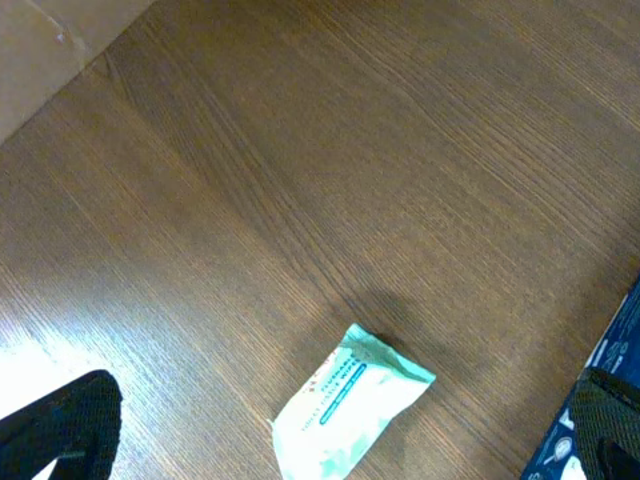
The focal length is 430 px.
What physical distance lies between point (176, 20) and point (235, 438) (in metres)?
0.39

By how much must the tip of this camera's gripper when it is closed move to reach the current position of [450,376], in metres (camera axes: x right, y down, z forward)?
(0.090, 0.069, 0.224)

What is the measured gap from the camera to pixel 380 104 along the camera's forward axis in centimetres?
37.6

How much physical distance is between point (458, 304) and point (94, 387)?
0.29 metres

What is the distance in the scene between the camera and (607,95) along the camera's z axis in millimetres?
336

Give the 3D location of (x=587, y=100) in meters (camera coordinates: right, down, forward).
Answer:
(0.223, -0.116, 0.339)

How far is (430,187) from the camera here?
35.1 cm

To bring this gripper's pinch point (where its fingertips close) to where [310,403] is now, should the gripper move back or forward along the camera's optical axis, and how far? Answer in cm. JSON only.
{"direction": "forward", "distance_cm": 20.1}

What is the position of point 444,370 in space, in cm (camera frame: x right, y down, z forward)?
(9.5, 9.9, 32.0)

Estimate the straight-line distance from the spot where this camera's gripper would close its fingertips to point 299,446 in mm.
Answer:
223

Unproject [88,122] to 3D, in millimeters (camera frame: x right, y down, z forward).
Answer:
(-219, -113, 435)

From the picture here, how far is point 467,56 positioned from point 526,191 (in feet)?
0.43

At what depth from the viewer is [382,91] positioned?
1.241ft

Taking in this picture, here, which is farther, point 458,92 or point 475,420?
point 458,92

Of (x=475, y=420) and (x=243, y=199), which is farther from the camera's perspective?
(x=243, y=199)

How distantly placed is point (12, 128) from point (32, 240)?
118 mm

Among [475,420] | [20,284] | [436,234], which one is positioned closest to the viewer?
[475,420]

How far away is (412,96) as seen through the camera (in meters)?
0.37

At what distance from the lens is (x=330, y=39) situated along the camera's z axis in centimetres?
40.0

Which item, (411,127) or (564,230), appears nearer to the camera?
(564,230)

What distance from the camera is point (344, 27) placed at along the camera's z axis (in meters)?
0.40

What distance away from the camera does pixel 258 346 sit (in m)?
0.35

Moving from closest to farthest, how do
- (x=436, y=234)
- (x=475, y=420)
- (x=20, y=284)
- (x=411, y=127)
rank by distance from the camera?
(x=475, y=420) → (x=436, y=234) → (x=411, y=127) → (x=20, y=284)

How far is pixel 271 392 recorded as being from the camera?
1.131 ft

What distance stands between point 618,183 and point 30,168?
524 mm

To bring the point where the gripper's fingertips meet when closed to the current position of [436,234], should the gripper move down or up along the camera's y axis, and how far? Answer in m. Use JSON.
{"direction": "up", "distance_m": 0.039}
